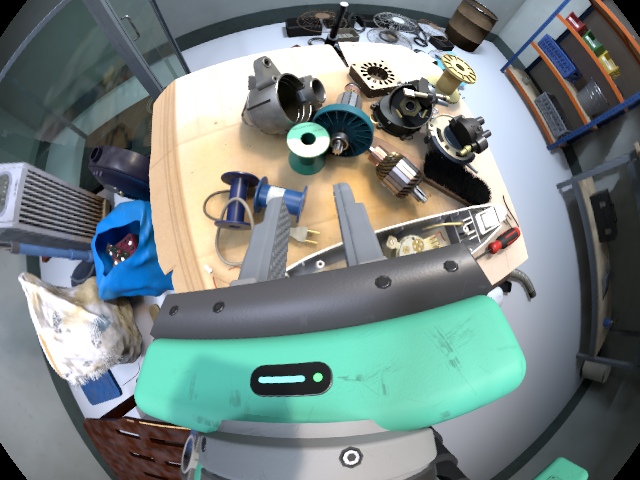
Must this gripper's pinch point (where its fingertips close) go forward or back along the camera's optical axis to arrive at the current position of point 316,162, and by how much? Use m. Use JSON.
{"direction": "forward", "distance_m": 0.135}

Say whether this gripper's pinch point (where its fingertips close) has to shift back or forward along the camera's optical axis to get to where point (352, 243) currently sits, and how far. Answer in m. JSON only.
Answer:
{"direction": "back", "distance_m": 0.057}

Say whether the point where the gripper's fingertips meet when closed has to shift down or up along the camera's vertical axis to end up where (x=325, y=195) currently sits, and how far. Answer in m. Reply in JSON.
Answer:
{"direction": "up", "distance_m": 0.031}

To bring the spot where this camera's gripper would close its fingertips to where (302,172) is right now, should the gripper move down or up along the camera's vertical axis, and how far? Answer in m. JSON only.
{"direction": "up", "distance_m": 0.061}

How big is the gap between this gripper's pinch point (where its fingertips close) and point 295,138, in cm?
12.6

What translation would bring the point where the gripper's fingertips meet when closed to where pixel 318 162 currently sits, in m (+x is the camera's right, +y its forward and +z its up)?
(0.004, 0.135, 0.076)

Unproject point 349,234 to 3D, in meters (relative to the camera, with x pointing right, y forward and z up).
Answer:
(0.013, 0.100, 0.002)

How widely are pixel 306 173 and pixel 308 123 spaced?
65mm

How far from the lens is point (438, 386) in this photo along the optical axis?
3.5 cm

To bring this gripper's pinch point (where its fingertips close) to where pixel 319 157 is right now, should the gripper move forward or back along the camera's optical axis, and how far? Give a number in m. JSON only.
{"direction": "forward", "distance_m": 0.136}

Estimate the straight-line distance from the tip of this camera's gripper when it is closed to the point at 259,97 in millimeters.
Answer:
167

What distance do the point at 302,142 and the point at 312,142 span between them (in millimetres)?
12

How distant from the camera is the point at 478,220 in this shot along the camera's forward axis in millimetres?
246

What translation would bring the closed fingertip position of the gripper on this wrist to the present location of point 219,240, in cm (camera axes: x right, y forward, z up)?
(-11.9, 11.5, -2.6)

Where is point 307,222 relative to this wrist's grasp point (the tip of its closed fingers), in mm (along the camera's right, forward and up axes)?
(-9, 126, -4)

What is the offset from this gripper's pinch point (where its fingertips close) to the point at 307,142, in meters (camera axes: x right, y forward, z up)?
(-0.009, 0.110, 0.094)

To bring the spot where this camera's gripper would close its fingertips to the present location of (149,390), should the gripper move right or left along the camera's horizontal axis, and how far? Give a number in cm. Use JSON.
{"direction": "left", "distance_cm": 4.3}

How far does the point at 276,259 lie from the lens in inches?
4.19

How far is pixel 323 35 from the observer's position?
110.2cm
